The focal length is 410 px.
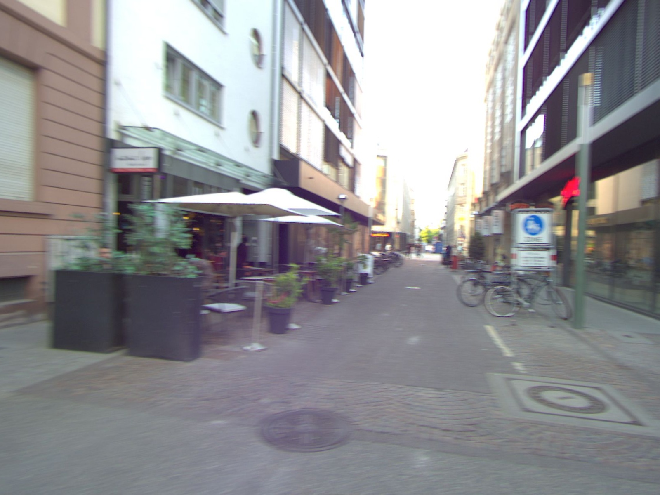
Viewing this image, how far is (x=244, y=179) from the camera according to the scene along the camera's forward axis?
1440 centimetres

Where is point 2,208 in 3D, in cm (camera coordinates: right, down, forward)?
(-500, -57, 632)

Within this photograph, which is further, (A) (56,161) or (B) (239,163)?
(B) (239,163)

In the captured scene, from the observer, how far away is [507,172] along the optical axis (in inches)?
986

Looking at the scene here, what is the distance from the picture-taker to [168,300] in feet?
16.3

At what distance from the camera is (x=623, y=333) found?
264 inches

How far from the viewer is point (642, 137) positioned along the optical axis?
30.8ft

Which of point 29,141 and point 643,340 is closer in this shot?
point 643,340

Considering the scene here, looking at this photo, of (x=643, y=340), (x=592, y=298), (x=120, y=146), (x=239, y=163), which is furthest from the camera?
(x=239, y=163)

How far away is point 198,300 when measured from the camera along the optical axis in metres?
5.13

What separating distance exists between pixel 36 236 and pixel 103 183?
1.59m

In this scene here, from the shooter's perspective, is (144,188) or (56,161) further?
(144,188)

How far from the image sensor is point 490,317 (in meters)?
8.20

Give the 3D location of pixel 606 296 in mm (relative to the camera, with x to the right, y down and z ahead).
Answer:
(7588, 1292, 10956)

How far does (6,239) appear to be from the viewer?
6386 millimetres

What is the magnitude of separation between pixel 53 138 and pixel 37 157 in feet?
1.39

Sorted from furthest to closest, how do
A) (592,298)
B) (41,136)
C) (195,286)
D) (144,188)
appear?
(592,298), (144,188), (41,136), (195,286)

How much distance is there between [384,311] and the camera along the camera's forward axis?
28.5 feet

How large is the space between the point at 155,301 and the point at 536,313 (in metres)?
7.36

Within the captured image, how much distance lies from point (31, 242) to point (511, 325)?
27.4 feet

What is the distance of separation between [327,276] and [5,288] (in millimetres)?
6250

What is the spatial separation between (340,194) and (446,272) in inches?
280

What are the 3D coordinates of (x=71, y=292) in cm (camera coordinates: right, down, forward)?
(-332, 55, 530)
